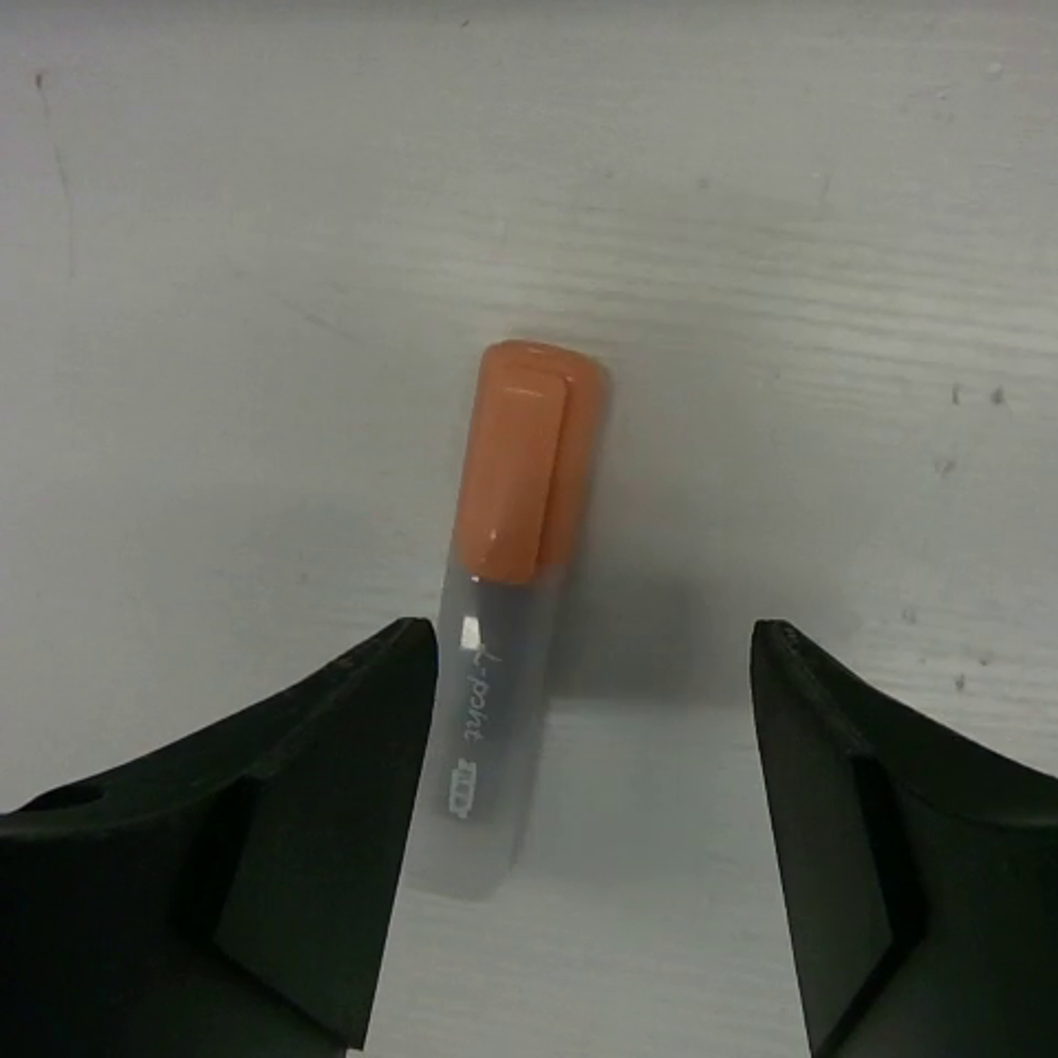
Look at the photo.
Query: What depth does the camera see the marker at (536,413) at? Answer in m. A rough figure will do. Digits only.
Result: 0.16
